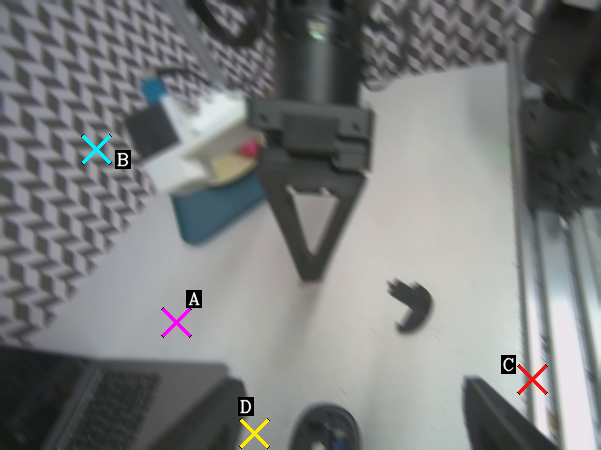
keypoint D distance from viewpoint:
24.4 centimetres
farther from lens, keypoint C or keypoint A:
Keypoint A
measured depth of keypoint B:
55.0 centimetres
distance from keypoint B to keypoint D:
56.9 centimetres
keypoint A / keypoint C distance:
39.9 centimetres
